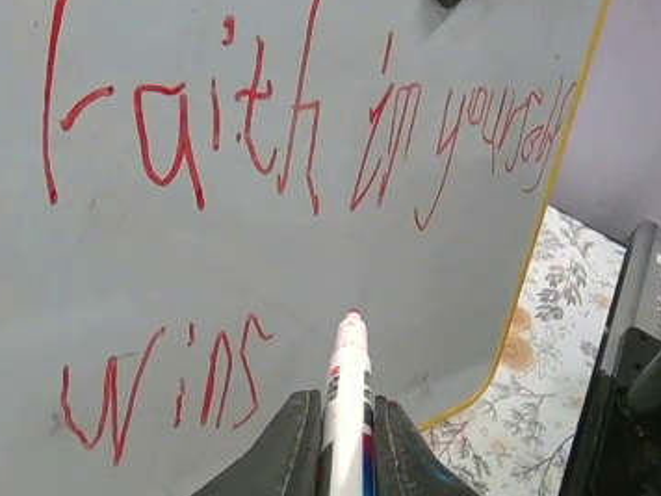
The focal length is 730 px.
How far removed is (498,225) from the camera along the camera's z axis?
388 mm

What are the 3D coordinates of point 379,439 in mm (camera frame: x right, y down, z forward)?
(8, 30, 113)

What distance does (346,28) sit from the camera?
25.2cm

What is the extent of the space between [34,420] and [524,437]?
13.39 inches

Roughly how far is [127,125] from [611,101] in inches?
23.76

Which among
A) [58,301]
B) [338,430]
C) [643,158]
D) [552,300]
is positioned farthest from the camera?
[643,158]

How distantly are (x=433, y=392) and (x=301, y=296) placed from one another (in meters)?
0.153

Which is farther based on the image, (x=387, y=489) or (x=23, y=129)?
(x=23, y=129)

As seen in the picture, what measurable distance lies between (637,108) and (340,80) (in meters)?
0.527

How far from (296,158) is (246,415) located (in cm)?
10.2

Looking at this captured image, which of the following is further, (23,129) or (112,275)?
(112,275)

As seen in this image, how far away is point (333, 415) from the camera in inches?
5.22

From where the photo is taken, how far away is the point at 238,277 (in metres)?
0.255

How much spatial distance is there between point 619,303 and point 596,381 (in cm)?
11.7

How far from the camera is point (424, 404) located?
1.319 feet

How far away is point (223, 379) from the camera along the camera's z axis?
0.877 ft

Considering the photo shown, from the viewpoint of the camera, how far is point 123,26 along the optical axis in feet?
0.633

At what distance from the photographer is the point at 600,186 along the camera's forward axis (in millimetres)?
744

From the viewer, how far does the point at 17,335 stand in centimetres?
19.6

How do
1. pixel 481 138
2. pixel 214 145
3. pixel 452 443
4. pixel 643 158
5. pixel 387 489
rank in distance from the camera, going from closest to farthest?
pixel 387 489 → pixel 214 145 → pixel 481 138 → pixel 452 443 → pixel 643 158

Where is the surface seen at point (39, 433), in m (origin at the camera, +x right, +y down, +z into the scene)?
(-0.086, 0.055, 0.213)

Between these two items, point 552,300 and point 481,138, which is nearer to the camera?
point 481,138

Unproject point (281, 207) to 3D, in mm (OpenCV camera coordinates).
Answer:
(-17, -14, 258)
